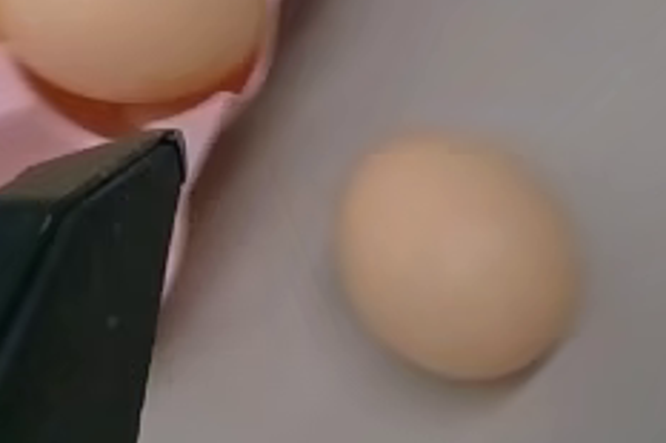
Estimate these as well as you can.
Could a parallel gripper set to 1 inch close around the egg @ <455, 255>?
No
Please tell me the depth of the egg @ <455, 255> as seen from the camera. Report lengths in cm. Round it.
Close to 18 centimeters.
